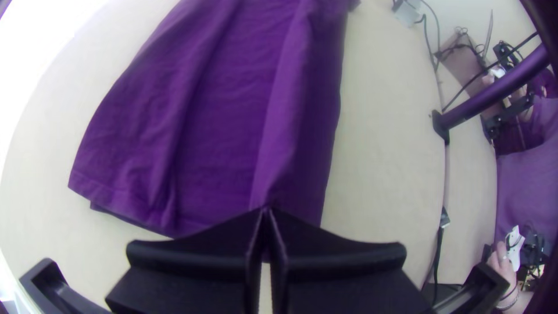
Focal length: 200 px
Question: Identify whichever of the spot at <361, 27> and the spot at <149, 111> lies farther from the camera. Tell me briefly.
Answer: The spot at <361, 27>.

Question: Estimate the distance between the camera and the spot at <307, 103>. A rough figure will do. Answer in a sentence.
Answer: The depth is 0.18 m.

Question: What distance is the cloth seen at <226, 116> from the camera at? A rough figure will do. Answer in a sentence.
Answer: It's roughly 0.19 m from the lens.

Question: What is the depth value of the spot at <329, 142>? A rough figure will do. Tell me briefly.
Answer: About 0.19 m from the camera.

Question: So how far away from us is the spot at <236, 164> in this picture? A rough figure will do. Tell me briefly.
Answer: 0.18 m from the camera.

